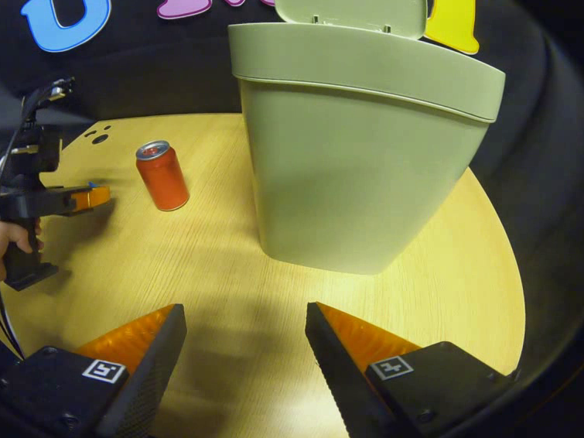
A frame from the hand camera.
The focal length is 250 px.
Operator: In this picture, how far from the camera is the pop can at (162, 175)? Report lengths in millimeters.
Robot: 311
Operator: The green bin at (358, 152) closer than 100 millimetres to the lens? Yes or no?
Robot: no
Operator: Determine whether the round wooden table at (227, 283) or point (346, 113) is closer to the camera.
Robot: point (346, 113)
